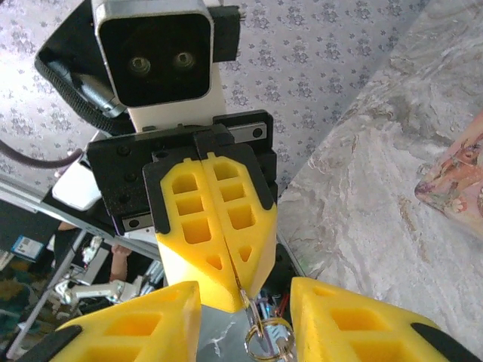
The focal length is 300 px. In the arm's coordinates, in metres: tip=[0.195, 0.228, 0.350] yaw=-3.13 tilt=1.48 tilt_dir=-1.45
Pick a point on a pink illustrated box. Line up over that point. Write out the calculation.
Pink illustrated box: at (456, 177)
Going straight down, the gripper lands: below the image
Offset right in the image ≈ 0.076 m
Offset up in the image ≈ 0.210 m
Image right, in the arm's axes = (cos(yaw), sin(yaw)) = (cos(-3.13), sin(-3.13)) = (-1.000, -0.012)
Image up, in the arm's axes = (-sin(yaw), cos(yaw)) = (0.012, -1.000)
Move = offset right · image right + offset up · image up = 0.076 · (-1.000, -0.012) + 0.210 · (0.012, -1.000) = (-0.073, -0.211) m
Target = tip + move = (0.195, 0.228) + (-0.073, -0.211) = (0.122, 0.017) m
Length of the move = √((-0.073)² + (-0.211)²) = 0.223 m
Lined up before the move (within 0.02 m)? 0.223 ≥ 0.02, so no
